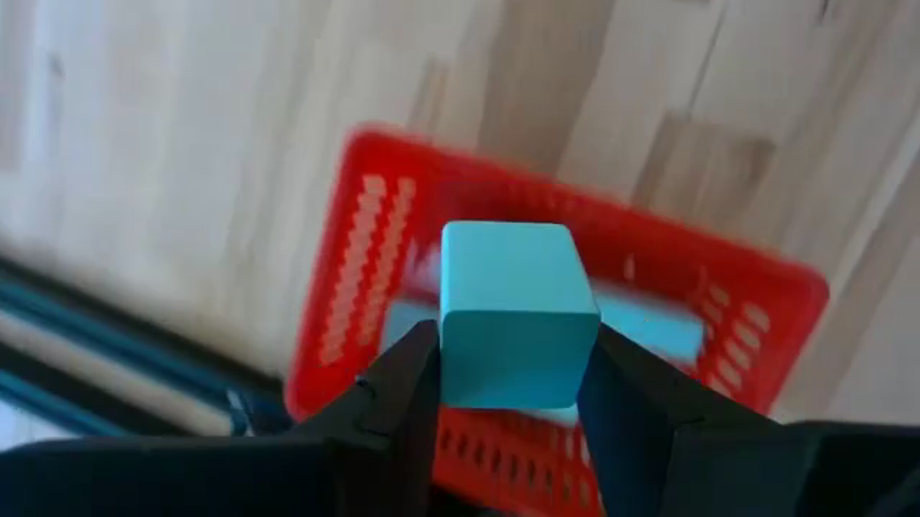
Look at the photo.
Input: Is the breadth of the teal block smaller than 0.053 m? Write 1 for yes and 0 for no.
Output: 1
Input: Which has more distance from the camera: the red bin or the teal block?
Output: the red bin
